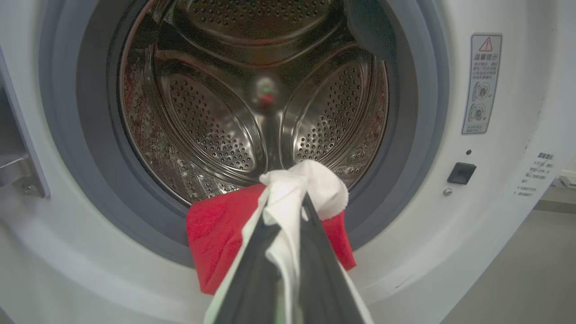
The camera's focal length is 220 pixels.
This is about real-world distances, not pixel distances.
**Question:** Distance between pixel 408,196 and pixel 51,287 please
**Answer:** Roughly 409 mm in a straight line.

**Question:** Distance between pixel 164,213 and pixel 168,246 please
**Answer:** Roughly 40 mm in a straight line.

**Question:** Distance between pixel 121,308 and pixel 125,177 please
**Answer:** Roughly 161 mm in a straight line.

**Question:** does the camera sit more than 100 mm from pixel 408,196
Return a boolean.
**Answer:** True

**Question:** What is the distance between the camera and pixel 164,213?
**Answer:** About 260 mm from the camera.

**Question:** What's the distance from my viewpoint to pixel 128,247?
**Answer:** The camera is 243 mm from pixel 128,247.

